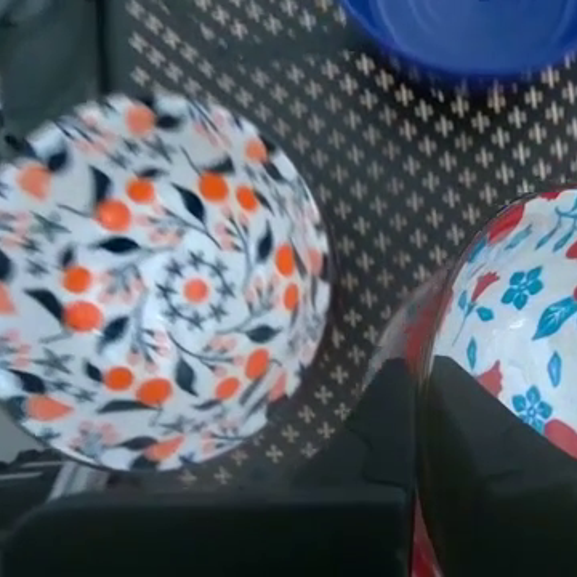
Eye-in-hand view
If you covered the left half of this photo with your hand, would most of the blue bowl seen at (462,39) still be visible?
yes
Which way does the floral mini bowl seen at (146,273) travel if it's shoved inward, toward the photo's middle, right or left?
right
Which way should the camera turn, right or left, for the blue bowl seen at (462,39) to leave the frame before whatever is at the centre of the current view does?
left
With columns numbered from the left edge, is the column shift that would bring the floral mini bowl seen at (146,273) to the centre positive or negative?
positive
